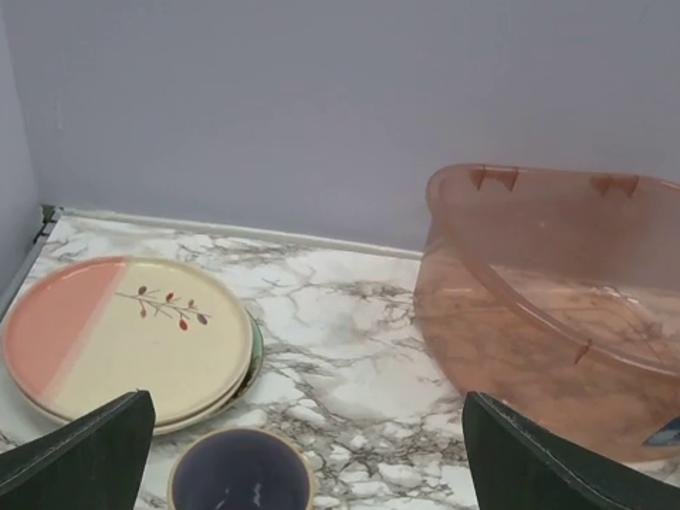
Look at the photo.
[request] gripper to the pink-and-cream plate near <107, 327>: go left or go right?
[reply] left
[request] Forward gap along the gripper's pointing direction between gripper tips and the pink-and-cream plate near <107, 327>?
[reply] 24.8 centimetres
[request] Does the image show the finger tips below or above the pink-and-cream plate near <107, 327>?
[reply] below
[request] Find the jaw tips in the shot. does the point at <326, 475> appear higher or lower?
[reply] lower
